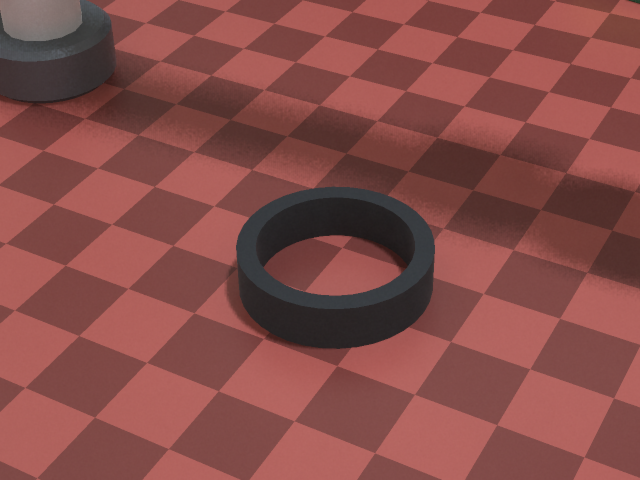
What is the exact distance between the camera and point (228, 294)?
0.583 meters

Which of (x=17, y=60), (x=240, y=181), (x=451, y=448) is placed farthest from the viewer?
(x=17, y=60)

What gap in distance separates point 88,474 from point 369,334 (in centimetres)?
14.0

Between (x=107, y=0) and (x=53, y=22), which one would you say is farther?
(x=107, y=0)

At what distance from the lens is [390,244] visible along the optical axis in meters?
0.607

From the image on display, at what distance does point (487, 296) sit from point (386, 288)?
0.195ft

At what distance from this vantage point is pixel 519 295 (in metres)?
0.579

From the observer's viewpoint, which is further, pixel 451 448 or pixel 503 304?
pixel 503 304

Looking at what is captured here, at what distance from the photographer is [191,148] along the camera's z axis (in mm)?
686

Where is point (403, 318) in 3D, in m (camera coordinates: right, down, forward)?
(0.039, 0.036, 0.556)

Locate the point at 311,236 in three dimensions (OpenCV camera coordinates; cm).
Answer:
(-0.4, -0.2, 61.7)

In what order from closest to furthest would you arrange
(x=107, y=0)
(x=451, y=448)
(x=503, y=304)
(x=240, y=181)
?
(x=451, y=448) < (x=503, y=304) < (x=240, y=181) < (x=107, y=0)

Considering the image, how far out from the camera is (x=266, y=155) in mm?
679

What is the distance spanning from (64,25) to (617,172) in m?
0.333

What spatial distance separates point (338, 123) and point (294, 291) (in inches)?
7.21

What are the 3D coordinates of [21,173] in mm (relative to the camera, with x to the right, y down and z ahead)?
(-166, -37, 669)

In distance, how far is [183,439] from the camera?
509mm

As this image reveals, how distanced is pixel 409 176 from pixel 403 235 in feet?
0.246

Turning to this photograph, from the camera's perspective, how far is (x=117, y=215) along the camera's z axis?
636 mm

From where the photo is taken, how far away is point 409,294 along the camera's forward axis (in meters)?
0.550

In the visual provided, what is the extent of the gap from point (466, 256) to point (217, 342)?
0.135 metres

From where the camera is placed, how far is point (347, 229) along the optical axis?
616mm
